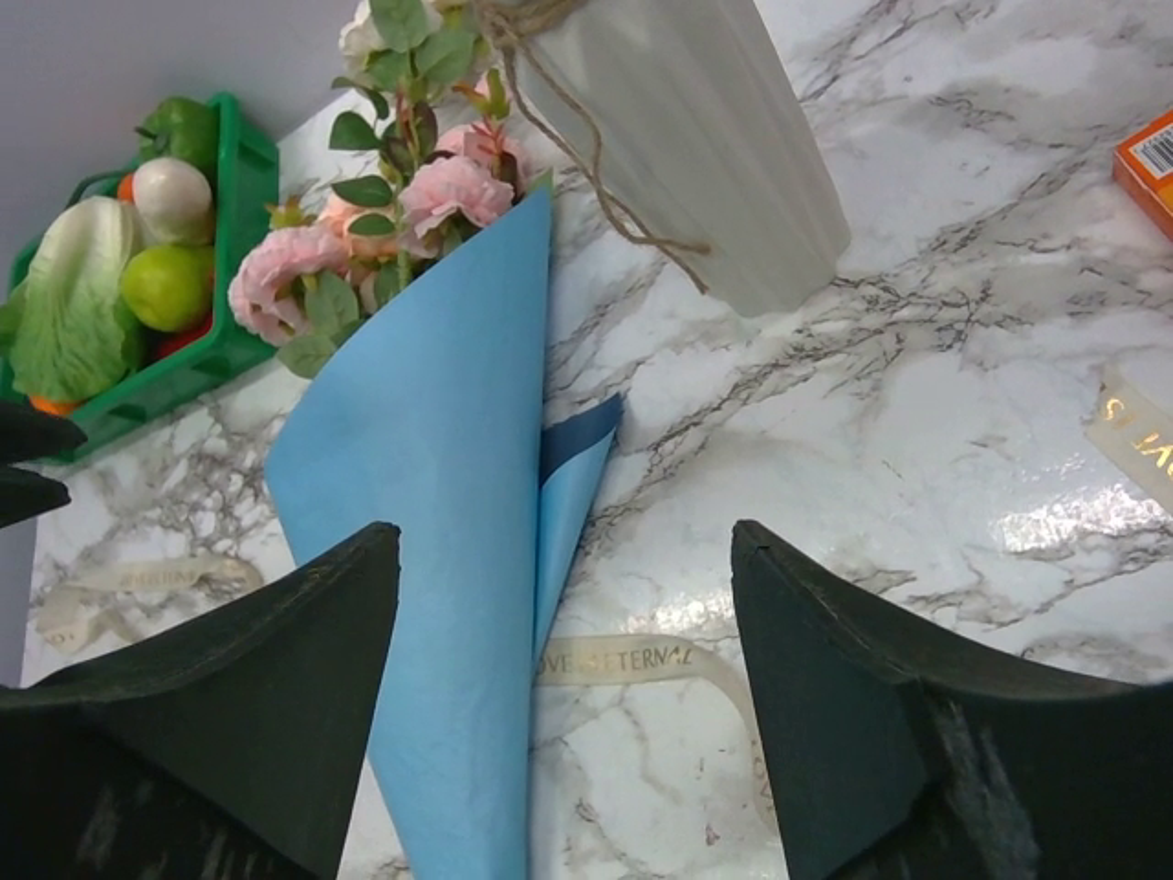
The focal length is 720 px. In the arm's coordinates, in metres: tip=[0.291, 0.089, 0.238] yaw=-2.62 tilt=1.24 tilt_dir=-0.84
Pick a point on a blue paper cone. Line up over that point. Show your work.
Blue paper cone: at (413, 435)
Where the gripper would land: (828, 609)
Gap right in the image ≈ -0.175 m
Gap up in the image ≈ 0.090 m
Image right, in the arm's axes = (cos(yaw), sin(yaw)) = (cos(-2.62), sin(-2.62)) = (-0.867, -0.498)
Image up, in the arm's axes = (-sin(yaw), cos(yaw)) = (0.498, -0.867)
Move = gap right * image right + gap up * image up = -0.175 * (-0.867, -0.498) + 0.090 * (0.498, -0.867) = (0.197, 0.009) m
Target = tip + move = (0.291, 0.089) + (0.197, 0.009) = (0.488, 0.098) m
Distance to move = sqrt(0.197^2 + 0.009^2) = 0.197 m
Lined up before the move (within 0.02 m)? 0.197 >= 0.02, so no
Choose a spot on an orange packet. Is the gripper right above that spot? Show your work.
Orange packet: at (1142, 164)
Where the gripper would land: (828, 609)
Gap right in the image ≈ 0.150 m
Gap up in the image ≈ 0.164 m
Image right, in the arm's axes = (cos(yaw), sin(yaw)) = (cos(-2.62), sin(-2.62)) = (-0.867, -0.498)
Image up, in the arm's axes = (-sin(yaw), cos(yaw)) = (0.498, -0.867)
Move = gap right * image right + gap up * image up = 0.150 * (-0.867, -0.498) + 0.164 * (0.498, -0.867) = (-0.048, -0.217) m
Target = tip + move = (0.291, 0.089) + (-0.048, -0.217) = (0.243, -0.128) m
Distance to move = sqrt((-0.048)^2 + (-0.217)^2) = 0.222 m
Lined up (within 0.02 m)? 0.222 >= 0.02, so no
